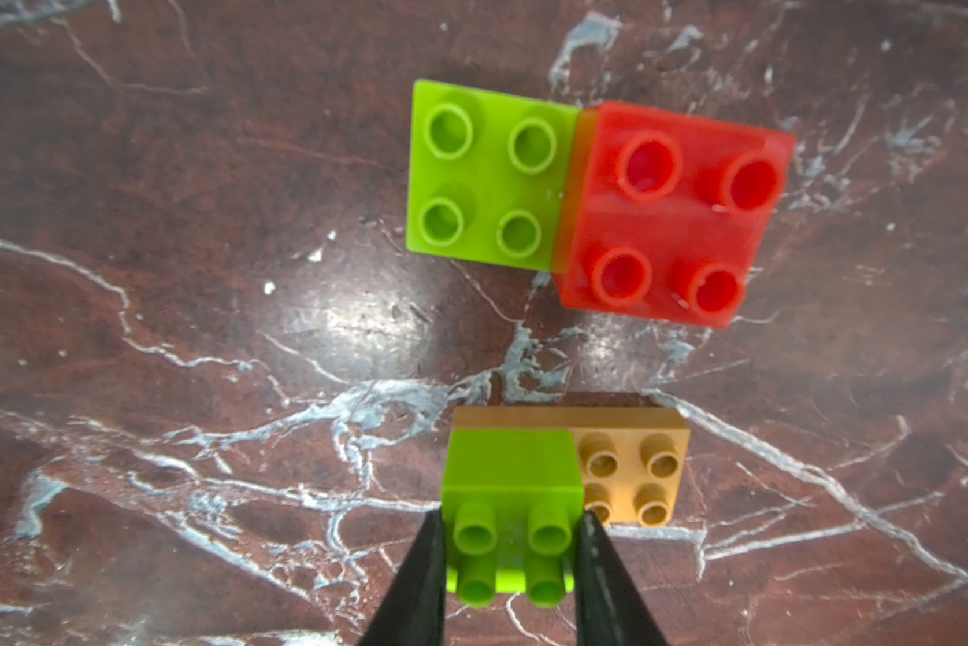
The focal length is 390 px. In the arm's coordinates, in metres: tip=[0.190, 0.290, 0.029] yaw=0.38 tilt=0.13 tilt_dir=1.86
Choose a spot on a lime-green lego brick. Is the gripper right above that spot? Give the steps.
Lime-green lego brick: at (512, 465)
Spot straight below the gripper: (510, 530)
Gap right in the image ~ 0.001 m
Gap up in the image ~ 0.018 m
Image right, in the arm's axes = (cos(yaw), sin(yaw)) = (cos(0.38), sin(0.38)) = (0.929, 0.371)
Image up, in the arm's axes = (-sin(yaw), cos(yaw)) = (-0.371, 0.929)
Move = gap right * image right + gap up * image up = 0.001 * (0.929, 0.371) + 0.018 * (-0.371, 0.929) = (-0.006, 0.017) m
New position = tip + move = (0.190, 0.290) + (-0.006, 0.017) = (0.184, 0.307) m
Distance to move = sqrt((-0.006)**2 + 0.017**2) = 0.018 m
Lined up (within 0.02 m)? 0.018 < 0.02, so yes
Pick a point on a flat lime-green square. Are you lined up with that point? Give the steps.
Flat lime-green square: at (487, 172)
Spot straight below the gripper: (510, 530)
Gap right in the image ~ -0.006 m
Gap up in the image ~ 0.078 m
Image right, in the arm's axes = (cos(yaw), sin(yaw)) = (cos(0.38), sin(0.38)) = (0.929, 0.371)
Image up, in the arm's axes = (-sin(yaw), cos(yaw)) = (-0.371, 0.929)
Move = gap right * image right + gap up * image up = -0.006 * (0.929, 0.371) + 0.078 * (-0.371, 0.929) = (-0.035, 0.070) m
New position = tip + move = (0.190, 0.290) + (-0.035, 0.070) = (0.155, 0.360) m
Distance to move = sqrt((-0.035)**2 + 0.070**2) = 0.078 m
Lined up (within 0.02 m)? 0.078 >= 0.02, so no
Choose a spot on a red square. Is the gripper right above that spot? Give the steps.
Red square: at (678, 206)
Spot straight below the gripper: (510, 530)
Gap right in the image ~ 0.026 m
Gap up in the image ~ 0.074 m
Image right, in the arm's axes = (cos(yaw), sin(yaw)) = (cos(0.38), sin(0.38)) = (0.929, 0.371)
Image up, in the arm's axes = (-sin(yaw), cos(yaw)) = (-0.371, 0.929)
Move = gap right * image right + gap up * image up = 0.026 * (0.929, 0.371) + 0.074 * (-0.371, 0.929) = (-0.003, 0.078) m
New position = tip + move = (0.190, 0.290) + (-0.003, 0.078) = (0.187, 0.368) m
Distance to move = sqrt((-0.003)**2 + 0.078**2) = 0.078 m
Lined up (within 0.02 m)? 0.078 >= 0.02, so no
